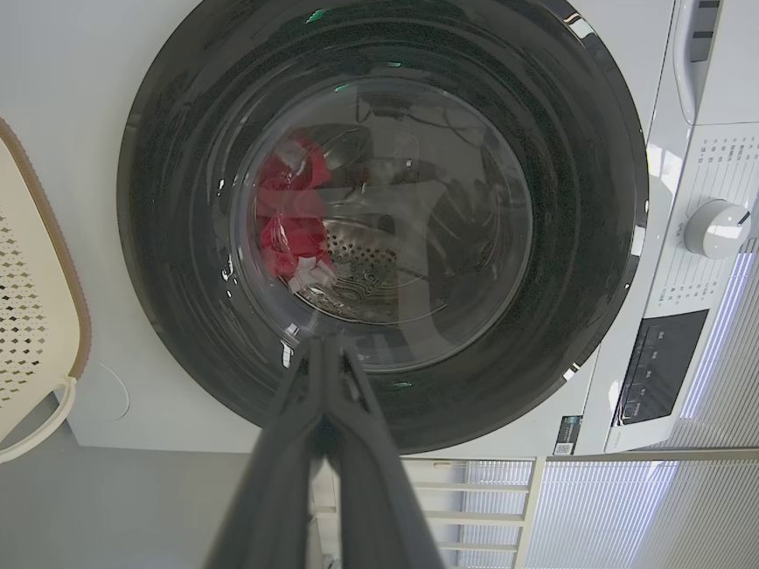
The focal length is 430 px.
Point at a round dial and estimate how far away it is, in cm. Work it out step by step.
Location: (715, 235)
Edge pixels: (689, 219), (746, 238)
Span in the image = sqrt((746 - 689)**2 + (238 - 219)**2) = 60 px
Physical span ~ 5.3 cm
Depth = focal length * physical span / span in the image = 430 * 5.3 / 60 = 38.0 cm
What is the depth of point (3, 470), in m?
0.48
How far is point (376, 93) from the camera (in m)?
0.36
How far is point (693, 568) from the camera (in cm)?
146.1
